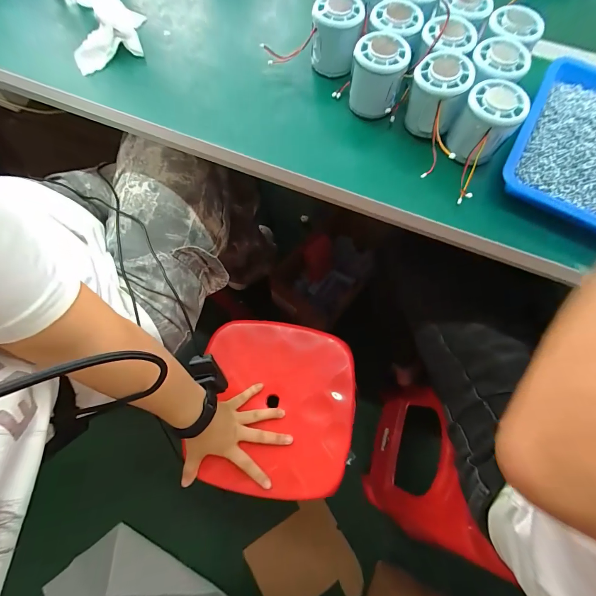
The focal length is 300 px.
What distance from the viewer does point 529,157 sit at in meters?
0.31

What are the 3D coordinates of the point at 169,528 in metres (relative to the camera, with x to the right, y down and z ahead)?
(-0.354, 0.632, 0.819)

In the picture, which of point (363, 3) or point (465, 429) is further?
point (465, 429)

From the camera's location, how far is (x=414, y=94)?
0.31 m

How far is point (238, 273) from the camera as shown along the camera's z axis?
98.8cm

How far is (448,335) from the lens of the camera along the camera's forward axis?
0.43 m

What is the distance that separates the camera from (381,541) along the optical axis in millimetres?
807

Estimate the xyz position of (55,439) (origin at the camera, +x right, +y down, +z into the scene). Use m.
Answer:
(-0.328, 0.191, 0.404)

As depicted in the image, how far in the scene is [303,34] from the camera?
390 millimetres

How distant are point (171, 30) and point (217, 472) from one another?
63.0 cm

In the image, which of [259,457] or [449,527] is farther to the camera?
[449,527]

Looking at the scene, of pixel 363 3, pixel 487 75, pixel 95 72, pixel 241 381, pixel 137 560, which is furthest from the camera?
pixel 137 560

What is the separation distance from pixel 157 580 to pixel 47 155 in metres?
1.01

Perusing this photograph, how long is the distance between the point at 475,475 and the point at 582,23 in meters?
0.94

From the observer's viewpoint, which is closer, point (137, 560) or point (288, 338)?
point (288, 338)

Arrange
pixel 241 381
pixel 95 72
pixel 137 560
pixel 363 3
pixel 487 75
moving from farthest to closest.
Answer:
pixel 137 560 > pixel 241 381 > pixel 95 72 > pixel 363 3 > pixel 487 75

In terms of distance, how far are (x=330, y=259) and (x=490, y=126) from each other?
789 millimetres

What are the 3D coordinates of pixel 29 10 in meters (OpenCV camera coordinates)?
(-0.358, -0.382, 0.396)

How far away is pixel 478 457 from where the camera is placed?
0.40 m

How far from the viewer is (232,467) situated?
45.7cm

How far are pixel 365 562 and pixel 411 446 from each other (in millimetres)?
330

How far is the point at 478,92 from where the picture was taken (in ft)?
0.95

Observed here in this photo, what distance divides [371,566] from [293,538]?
223mm
